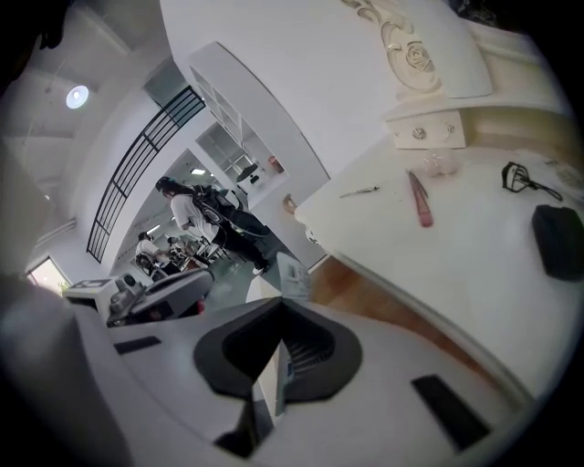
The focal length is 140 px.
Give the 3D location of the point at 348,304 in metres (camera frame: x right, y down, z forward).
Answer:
(0.126, 0.143, 0.243)

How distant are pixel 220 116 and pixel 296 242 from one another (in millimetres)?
1486

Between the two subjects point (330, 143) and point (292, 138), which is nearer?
point (330, 143)

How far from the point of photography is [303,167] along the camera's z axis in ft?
2.980

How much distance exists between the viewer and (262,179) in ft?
7.724

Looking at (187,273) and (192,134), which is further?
(192,134)

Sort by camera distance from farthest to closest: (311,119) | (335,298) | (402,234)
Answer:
(311,119) > (335,298) > (402,234)

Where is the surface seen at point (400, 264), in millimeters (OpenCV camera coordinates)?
(118, 32, 115)

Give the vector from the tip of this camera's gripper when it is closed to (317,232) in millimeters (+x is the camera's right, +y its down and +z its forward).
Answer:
(66, -54, 143)

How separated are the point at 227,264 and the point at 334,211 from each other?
2.914 meters

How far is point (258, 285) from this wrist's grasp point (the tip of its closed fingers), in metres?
0.217

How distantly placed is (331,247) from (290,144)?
0.878 m

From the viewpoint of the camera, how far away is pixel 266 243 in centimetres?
226.0

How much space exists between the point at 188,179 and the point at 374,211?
4436 millimetres

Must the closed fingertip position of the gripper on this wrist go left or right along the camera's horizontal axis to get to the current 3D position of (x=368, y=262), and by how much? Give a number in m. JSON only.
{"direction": "right", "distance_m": 0.103}

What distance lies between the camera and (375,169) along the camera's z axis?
0.262 metres

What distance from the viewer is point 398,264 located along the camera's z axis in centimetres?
11.6

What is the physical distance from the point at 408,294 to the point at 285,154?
95.4 cm

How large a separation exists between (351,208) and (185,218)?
1.328 metres

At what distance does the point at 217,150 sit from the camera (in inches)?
111.75

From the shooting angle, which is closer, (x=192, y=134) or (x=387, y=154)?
(x=387, y=154)

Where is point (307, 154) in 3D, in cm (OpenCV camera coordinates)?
(15.3, -54.6, 87.9)

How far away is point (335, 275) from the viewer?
28.3 centimetres

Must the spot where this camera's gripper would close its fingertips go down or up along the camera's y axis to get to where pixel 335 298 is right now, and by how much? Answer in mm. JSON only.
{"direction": "down", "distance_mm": 88}

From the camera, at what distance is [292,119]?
0.764 m

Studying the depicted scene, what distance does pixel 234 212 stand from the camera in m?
1.350

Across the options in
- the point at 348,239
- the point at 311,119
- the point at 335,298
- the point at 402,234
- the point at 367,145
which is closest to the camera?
the point at 402,234
